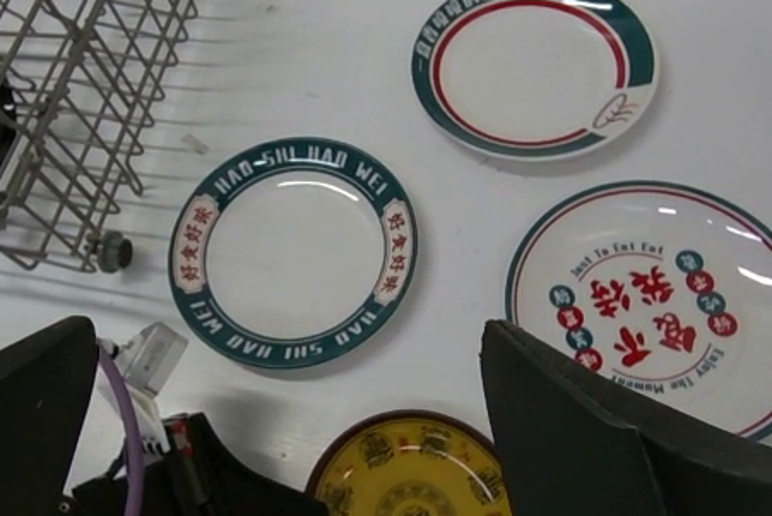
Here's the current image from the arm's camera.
The distance from the fingertips to the red-patterned plate @ <665, 295> is 414 millimeters.
